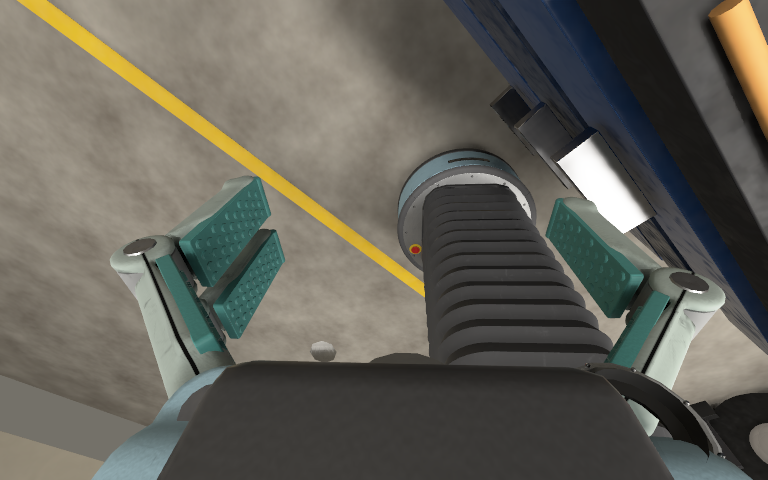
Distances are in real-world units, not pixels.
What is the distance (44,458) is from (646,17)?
544.4cm

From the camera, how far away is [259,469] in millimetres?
18

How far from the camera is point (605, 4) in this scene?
22.3 centimetres

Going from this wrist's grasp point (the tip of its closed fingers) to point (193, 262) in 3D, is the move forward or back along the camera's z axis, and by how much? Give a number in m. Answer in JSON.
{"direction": "back", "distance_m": 0.043}

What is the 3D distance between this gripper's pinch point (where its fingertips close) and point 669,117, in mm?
295

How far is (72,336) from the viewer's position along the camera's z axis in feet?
6.77

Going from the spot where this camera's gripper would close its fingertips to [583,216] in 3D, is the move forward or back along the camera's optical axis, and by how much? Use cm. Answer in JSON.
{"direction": "back", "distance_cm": 2.4}

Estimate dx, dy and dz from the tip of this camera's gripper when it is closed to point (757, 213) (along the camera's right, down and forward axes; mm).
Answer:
(325, -15, 137)

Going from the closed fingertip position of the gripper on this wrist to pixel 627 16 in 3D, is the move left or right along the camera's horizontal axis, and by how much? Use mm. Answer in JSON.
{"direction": "right", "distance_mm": 163}

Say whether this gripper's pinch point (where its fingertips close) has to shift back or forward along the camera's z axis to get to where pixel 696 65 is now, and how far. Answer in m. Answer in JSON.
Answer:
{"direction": "forward", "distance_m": 0.077}

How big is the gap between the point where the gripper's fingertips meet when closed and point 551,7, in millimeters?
295

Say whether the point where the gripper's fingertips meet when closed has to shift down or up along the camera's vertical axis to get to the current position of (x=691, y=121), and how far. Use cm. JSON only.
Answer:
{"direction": "up", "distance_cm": 8.7}

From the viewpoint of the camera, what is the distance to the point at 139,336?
6.618 ft

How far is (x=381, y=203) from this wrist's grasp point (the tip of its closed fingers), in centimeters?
121.1

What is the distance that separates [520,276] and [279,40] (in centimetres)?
105.0

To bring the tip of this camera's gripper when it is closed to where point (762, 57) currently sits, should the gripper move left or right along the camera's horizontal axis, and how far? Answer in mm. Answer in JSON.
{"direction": "right", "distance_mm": 231}

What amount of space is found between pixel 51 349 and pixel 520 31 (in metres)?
3.32

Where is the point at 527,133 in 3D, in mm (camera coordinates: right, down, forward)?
(269, -200, 561)

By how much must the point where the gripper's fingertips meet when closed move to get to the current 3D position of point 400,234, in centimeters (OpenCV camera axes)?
(5.2, -1.1, 99.9)

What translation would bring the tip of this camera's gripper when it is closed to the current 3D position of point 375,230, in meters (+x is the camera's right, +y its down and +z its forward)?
(-0.050, -0.036, 1.285)
